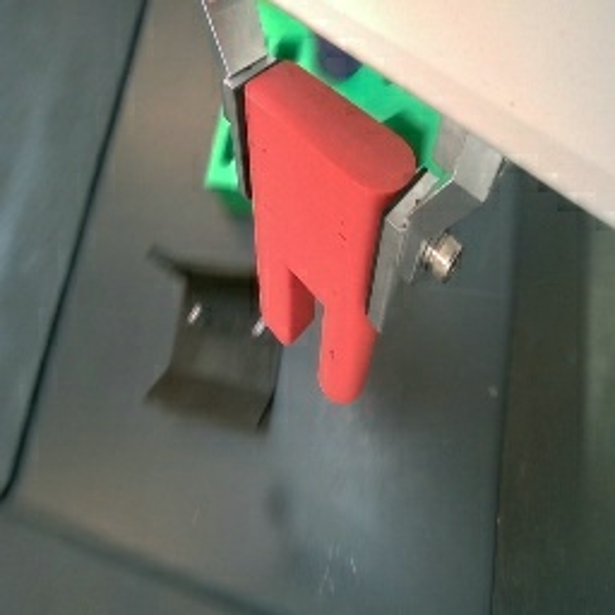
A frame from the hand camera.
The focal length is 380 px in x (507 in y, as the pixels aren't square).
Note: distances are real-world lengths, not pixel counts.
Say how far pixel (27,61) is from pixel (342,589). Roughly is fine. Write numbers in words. Fifty-seven centimetres.
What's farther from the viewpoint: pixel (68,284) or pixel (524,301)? Pixel (68,284).
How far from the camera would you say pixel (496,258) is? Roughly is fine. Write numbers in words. Thirty-five centimetres.
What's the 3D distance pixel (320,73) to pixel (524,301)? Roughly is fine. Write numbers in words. Twenty-five centimetres.
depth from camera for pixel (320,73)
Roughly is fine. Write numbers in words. Thirty-seven centimetres.
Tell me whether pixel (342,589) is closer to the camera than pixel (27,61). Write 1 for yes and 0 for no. 1
